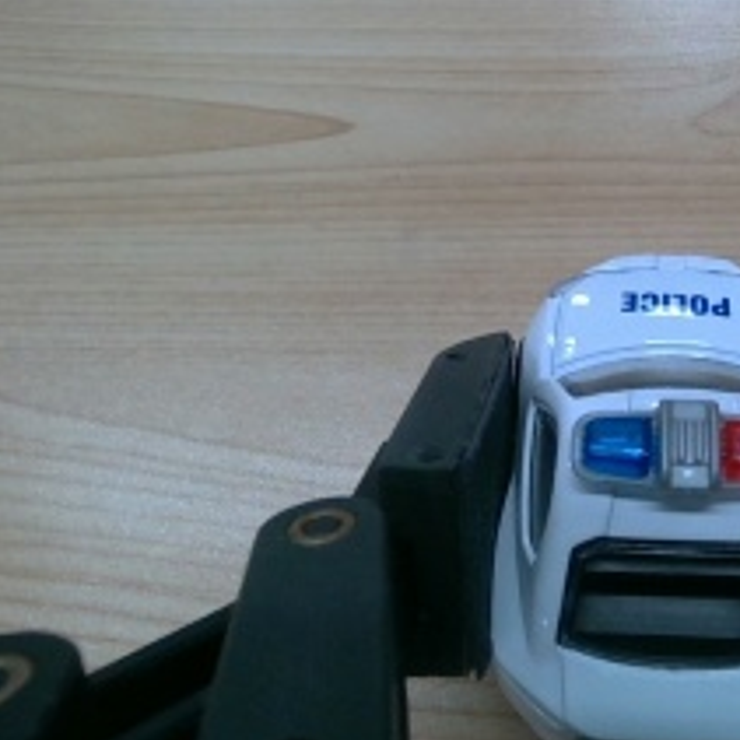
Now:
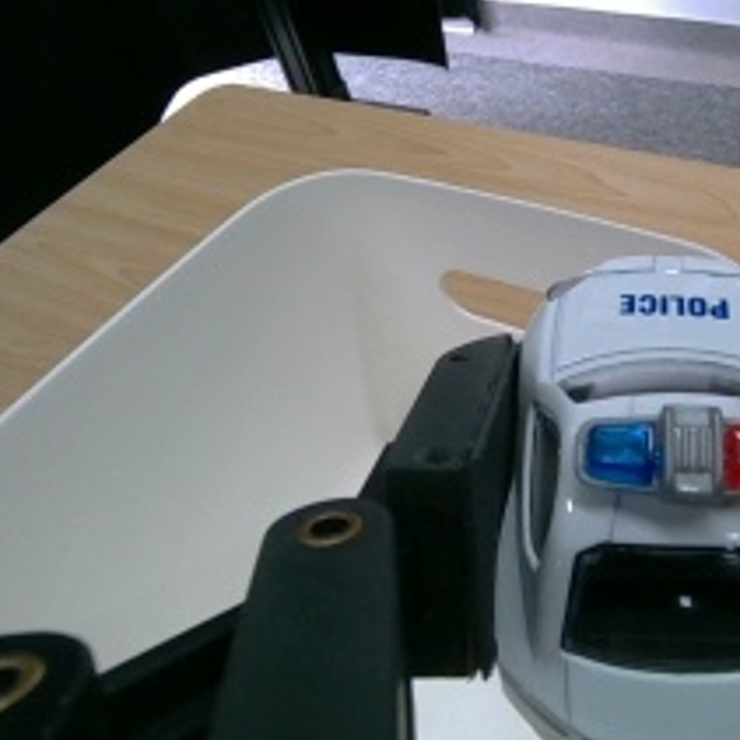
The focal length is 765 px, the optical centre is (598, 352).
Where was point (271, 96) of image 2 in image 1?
out of view
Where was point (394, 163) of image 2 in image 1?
out of view
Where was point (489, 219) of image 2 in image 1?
out of view
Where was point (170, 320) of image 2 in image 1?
out of view
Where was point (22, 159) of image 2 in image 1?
out of view
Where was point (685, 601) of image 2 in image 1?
moved
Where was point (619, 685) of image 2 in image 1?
moved
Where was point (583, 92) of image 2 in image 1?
out of view
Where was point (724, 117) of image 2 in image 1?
out of view
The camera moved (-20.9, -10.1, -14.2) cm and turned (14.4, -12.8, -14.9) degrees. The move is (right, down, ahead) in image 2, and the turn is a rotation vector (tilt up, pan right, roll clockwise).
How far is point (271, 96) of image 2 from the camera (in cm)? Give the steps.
Same point in image 1: out of view, so can't triangulate
Depth ≈ 59.2 cm
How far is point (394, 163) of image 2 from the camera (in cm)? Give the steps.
Same point in image 1: out of view, so can't triangulate
Depth ≈ 52.1 cm
